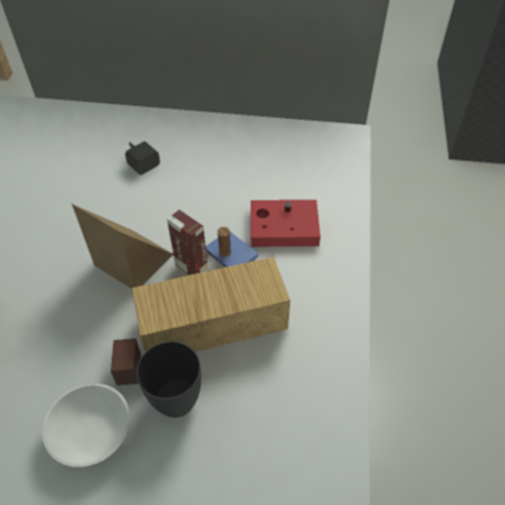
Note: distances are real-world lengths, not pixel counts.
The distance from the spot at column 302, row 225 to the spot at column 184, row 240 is 8 inches.
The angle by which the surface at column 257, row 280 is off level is 0 degrees.
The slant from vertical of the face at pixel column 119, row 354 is 90 degrees.
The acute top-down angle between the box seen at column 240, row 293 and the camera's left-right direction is 15 degrees.
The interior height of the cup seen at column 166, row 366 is 3 inches.
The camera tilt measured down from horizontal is 52 degrees.
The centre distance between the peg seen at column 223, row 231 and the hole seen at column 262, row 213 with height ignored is 3 inches.
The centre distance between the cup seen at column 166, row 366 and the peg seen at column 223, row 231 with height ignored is 9 inches.
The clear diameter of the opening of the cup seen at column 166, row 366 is 3 inches.
